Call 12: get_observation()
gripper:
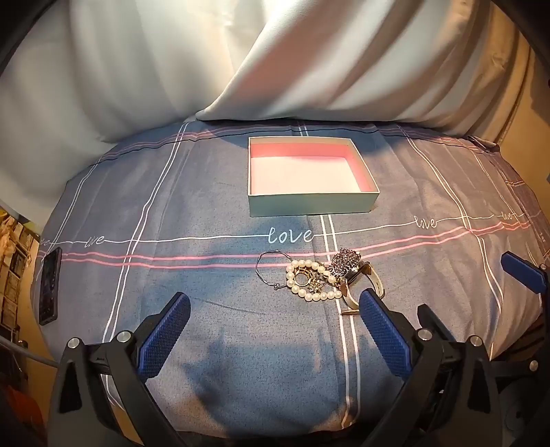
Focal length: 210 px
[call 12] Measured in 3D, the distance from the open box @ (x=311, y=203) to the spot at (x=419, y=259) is 0.19 m.
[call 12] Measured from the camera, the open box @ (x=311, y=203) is 0.30 m away.
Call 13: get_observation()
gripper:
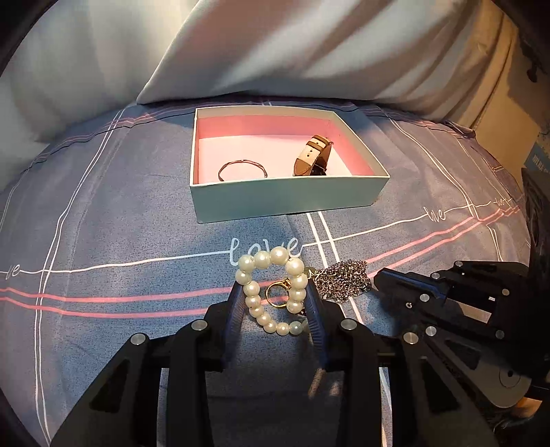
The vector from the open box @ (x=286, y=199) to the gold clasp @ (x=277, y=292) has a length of 0.08 m.
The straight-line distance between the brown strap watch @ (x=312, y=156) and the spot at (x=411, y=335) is 0.17 m.
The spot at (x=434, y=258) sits 0.19 m from the camera.
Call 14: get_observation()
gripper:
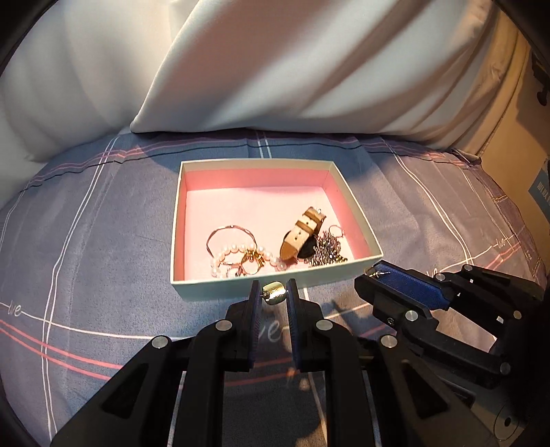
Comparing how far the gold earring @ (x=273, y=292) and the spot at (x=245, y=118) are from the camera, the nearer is the gold earring @ (x=273, y=292).
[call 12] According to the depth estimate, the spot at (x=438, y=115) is 0.42 m from the camera.
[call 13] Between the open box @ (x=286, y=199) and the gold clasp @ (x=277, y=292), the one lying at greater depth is the open box.
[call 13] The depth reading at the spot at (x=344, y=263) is 0.18 m.
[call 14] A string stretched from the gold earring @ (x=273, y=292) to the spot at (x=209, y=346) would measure 0.06 m.
